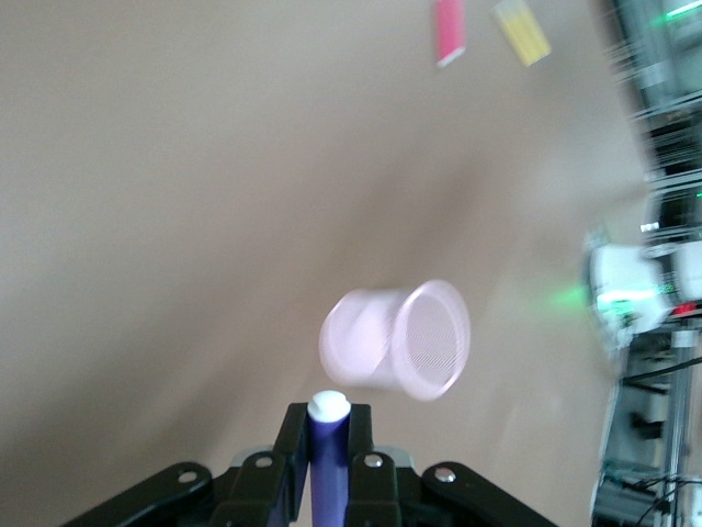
1. Which is the far one, the pen seen at 327,460 or the point at 637,271?
the point at 637,271
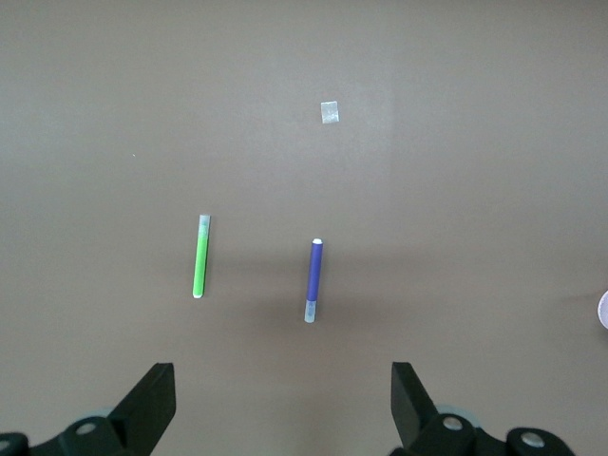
2. Which is the far one, the green pen seen at 200,255 or the point at 140,405?
the green pen seen at 200,255
